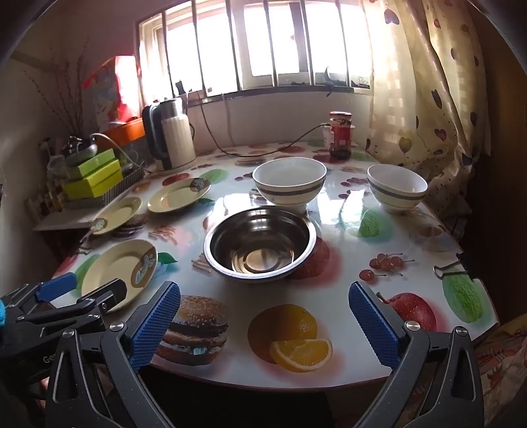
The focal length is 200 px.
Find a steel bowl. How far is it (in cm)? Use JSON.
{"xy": [260, 244], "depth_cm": 27.0}
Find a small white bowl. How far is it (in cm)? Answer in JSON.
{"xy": [288, 192], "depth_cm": 25.8}
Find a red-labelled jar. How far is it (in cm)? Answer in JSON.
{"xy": [341, 125], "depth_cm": 47.3}
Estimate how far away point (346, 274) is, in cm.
21.3
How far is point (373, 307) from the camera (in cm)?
7.6
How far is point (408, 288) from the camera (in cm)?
17.8
